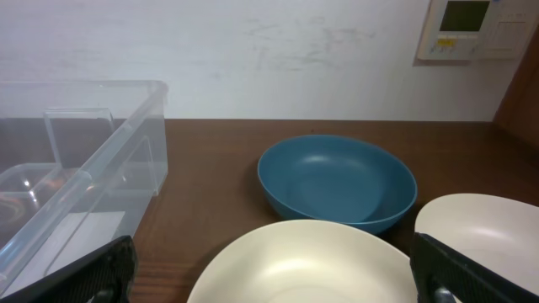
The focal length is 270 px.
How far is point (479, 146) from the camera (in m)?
0.524
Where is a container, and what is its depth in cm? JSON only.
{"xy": [85, 168], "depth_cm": 20.4}
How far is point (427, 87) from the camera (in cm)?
59.1
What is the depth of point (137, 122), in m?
0.277
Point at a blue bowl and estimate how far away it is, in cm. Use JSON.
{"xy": [333, 179], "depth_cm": 41.7}
